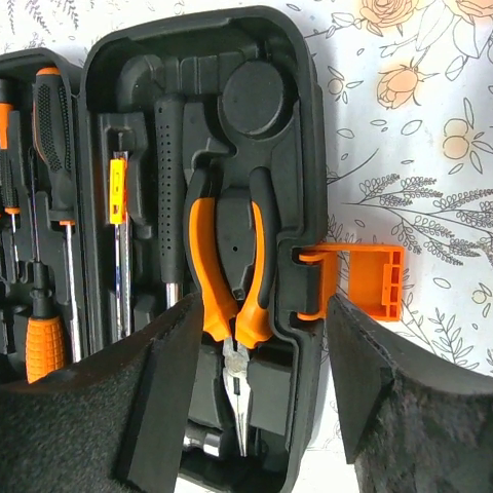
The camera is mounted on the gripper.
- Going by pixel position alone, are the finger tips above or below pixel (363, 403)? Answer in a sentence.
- The finger tips appear above pixel (363, 403) in the frame.
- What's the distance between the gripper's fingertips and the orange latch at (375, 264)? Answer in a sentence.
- The straight-line distance between the gripper tips and the orange latch at (375, 264) is 73 mm.
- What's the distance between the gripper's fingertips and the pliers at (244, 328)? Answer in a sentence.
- The straight-line distance between the gripper tips and the pliers at (244, 328) is 61 mm.
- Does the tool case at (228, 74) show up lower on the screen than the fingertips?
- No.
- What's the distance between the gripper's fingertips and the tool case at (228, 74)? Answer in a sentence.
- The straight-line distance between the gripper tips and the tool case at (228, 74) is 128 mm.
